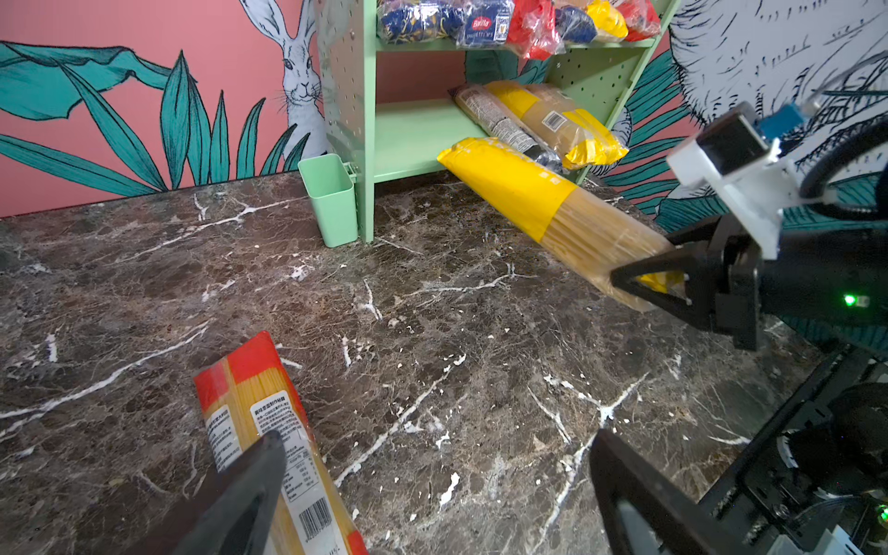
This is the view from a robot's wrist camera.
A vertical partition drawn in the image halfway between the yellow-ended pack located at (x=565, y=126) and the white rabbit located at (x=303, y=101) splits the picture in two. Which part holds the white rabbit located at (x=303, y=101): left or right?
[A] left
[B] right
[A]
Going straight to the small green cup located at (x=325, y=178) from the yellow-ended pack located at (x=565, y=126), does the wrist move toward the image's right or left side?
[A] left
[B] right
[A]
